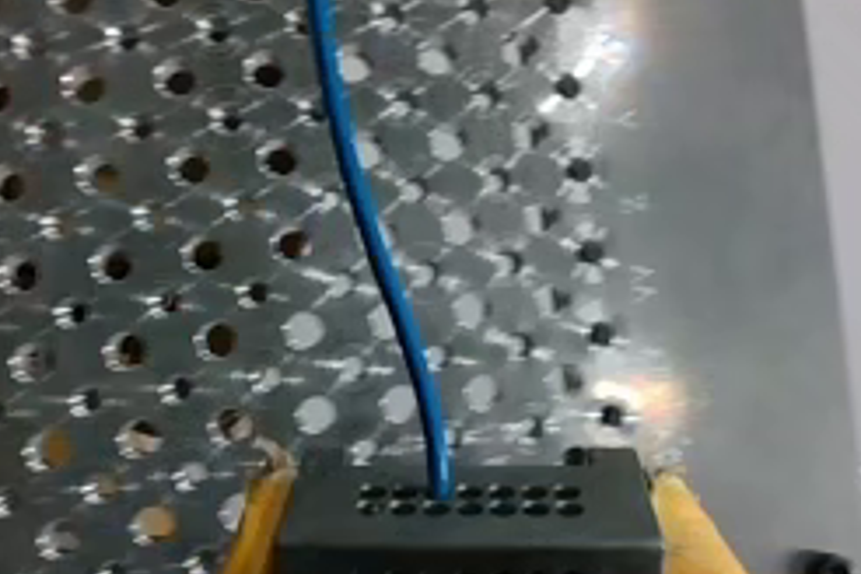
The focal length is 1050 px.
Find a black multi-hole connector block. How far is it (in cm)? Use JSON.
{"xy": [544, 544], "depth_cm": 10.8}
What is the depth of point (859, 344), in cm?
27.9
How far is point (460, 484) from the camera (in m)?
0.12
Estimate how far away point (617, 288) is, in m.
0.25
